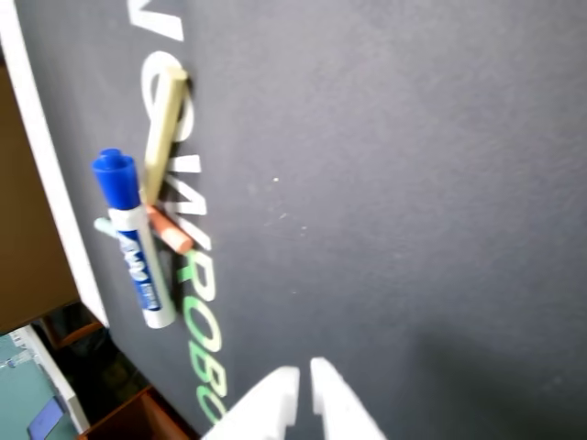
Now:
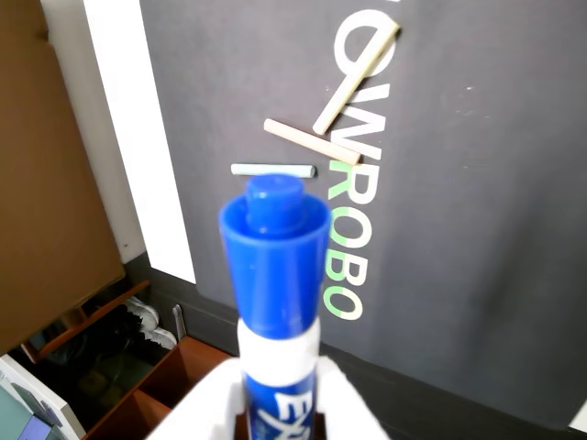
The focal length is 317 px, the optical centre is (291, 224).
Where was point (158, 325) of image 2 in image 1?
hidden
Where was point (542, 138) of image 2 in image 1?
[381, 279]
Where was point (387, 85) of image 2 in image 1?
[197, 157]
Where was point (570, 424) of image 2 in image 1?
out of view
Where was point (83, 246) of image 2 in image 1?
[28, 268]
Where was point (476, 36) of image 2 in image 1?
[273, 97]
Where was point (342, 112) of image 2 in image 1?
[166, 180]
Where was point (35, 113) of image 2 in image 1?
out of view
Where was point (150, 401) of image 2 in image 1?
[155, 409]
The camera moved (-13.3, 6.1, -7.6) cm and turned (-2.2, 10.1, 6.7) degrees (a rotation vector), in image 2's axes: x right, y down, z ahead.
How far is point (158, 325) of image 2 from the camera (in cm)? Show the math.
Match in image 1: hidden, so can't triangulate
Estimated depth ≈ 166.3 cm
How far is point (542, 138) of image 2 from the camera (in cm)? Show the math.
Match in image 1: (381, 279)
Lens distortion: small
Corrected for the turn = (381, 279) rotated by (2.2, -10.1, -6.7) degrees = (328, 258)
Shift in x = 328 − 542 = -214 px
Pixels from centre = 328 − 291 = 37 px
Depth = (focal length × move right − pixels from centre × move ahead) / shift = (317 × (-13.3) − 37 × (-7.6)) / (-214) = (-4216.1 − (-281.2)) / (-214) = -3934.9 / (-214) = 18.4 cm
